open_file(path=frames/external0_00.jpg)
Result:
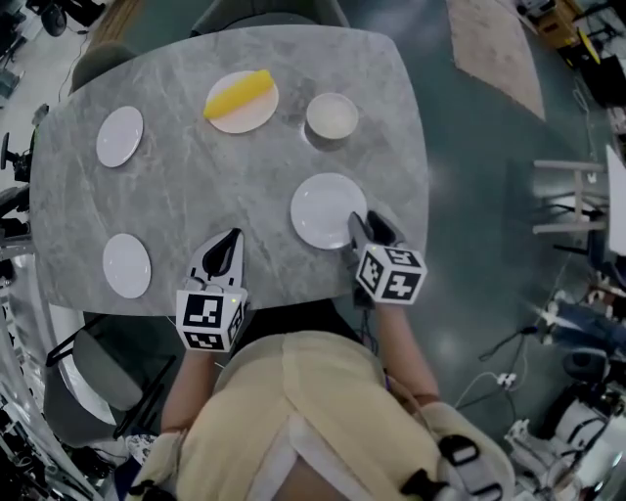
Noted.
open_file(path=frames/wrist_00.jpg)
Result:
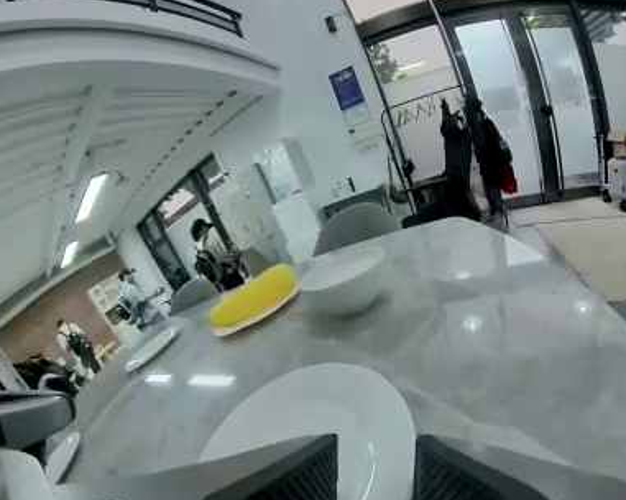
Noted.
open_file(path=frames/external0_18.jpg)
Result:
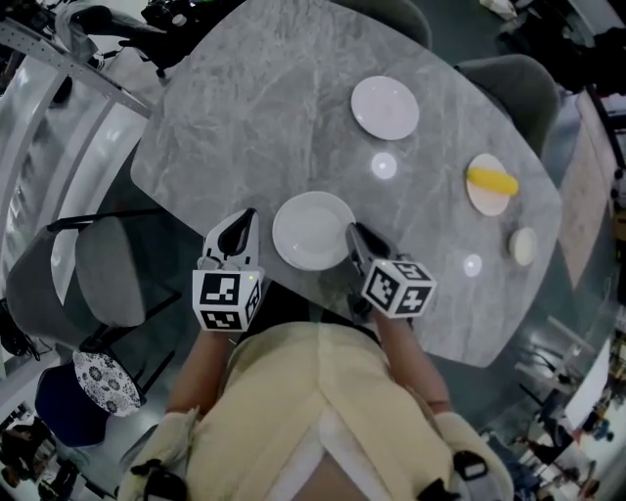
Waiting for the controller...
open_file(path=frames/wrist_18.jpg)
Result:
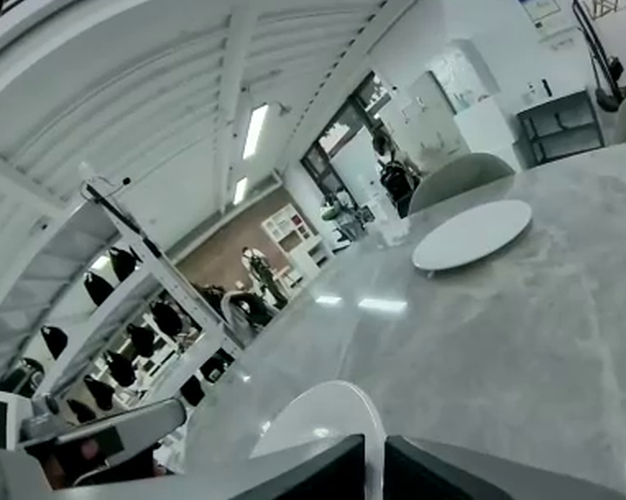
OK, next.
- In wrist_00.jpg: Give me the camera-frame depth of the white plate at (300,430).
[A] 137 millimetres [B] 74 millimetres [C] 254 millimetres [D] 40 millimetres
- [A] 137 millimetres
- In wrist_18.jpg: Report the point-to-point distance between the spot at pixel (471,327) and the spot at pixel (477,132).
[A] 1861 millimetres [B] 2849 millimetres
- [B] 2849 millimetres
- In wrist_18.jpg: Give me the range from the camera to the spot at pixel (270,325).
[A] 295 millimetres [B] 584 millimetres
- [B] 584 millimetres
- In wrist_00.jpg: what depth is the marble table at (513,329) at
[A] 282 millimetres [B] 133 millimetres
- [B] 133 millimetres
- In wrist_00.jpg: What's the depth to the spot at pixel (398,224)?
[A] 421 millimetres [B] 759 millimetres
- [B] 759 millimetres
